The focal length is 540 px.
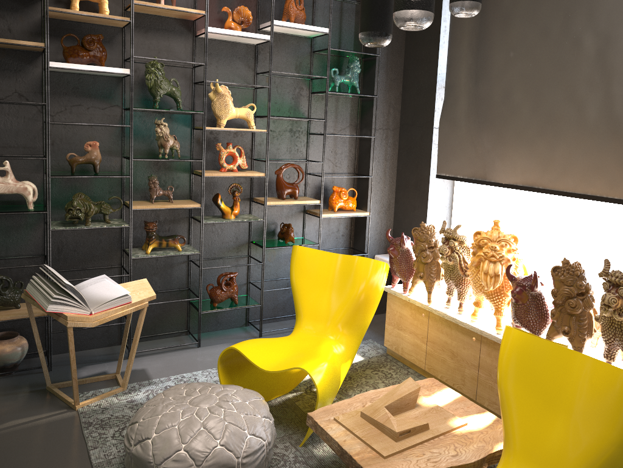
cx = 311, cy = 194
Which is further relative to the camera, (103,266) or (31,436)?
(103,266)

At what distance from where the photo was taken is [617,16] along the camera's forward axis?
10.1ft

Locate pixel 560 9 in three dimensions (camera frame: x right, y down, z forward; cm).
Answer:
(156, -116, 338)

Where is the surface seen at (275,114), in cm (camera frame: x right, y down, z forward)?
(-29, -65, 436)

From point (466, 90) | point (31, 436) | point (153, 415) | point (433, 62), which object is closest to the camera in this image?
point (153, 415)

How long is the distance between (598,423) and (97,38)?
3393 millimetres

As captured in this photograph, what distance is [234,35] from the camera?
3829 millimetres

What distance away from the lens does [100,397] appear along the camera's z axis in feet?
10.4

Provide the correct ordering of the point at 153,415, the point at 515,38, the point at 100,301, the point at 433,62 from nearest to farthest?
the point at 153,415
the point at 100,301
the point at 515,38
the point at 433,62

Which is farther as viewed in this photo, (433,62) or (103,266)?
(433,62)

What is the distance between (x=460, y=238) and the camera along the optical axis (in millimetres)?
3285

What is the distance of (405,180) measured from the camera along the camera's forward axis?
4.71 m

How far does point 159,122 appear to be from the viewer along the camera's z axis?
12.1 ft

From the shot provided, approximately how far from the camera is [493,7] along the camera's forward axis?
381cm

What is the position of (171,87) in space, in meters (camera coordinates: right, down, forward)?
(-0.97, -0.74, 3.72)

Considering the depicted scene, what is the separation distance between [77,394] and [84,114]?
1794 mm

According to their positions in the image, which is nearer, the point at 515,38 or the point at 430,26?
the point at 515,38

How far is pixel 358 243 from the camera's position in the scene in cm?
484

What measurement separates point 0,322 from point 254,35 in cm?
253

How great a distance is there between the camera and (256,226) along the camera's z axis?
4.40 m

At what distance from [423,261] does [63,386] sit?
2.39m

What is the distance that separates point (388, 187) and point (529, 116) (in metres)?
1.51

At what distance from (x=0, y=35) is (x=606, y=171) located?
3768 millimetres
